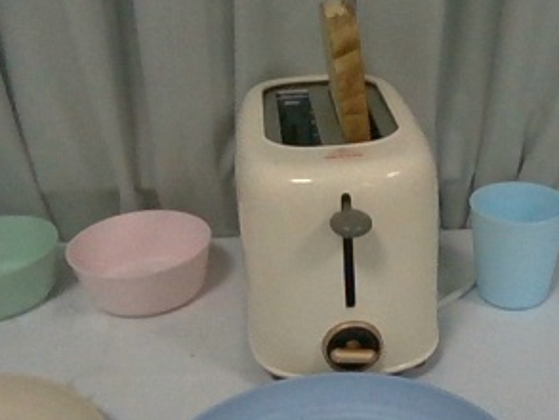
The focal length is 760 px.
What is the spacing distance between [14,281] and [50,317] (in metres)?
0.04

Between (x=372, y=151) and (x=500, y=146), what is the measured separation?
0.23 meters

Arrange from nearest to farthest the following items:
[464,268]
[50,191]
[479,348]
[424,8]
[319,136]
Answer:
[319,136]
[479,348]
[424,8]
[464,268]
[50,191]

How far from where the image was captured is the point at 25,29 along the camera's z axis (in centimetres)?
65.2

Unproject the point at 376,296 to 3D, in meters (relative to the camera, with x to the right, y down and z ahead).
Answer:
(0.063, 0.056, 0.485)

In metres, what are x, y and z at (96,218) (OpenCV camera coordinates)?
(-0.173, 0.009, 0.740)

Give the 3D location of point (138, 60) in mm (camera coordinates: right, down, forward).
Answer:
(-117, -124, 661)

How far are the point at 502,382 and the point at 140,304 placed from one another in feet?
0.96

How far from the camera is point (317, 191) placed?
45.9cm

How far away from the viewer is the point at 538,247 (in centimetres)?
56.4

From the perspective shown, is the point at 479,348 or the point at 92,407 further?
the point at 479,348

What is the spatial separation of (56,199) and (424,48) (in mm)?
365

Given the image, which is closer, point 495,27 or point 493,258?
point 493,258

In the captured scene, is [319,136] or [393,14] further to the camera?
[393,14]

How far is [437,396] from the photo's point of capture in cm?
47.2

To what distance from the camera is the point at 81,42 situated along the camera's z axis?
0.64m

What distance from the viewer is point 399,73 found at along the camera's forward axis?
2.057 feet

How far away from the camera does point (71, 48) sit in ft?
2.16

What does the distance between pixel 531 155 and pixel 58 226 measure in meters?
0.45

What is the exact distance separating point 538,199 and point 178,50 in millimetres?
320

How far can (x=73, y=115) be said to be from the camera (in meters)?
0.69

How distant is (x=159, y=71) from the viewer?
0.65 meters

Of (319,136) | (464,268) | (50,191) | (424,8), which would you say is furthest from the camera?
(50,191)
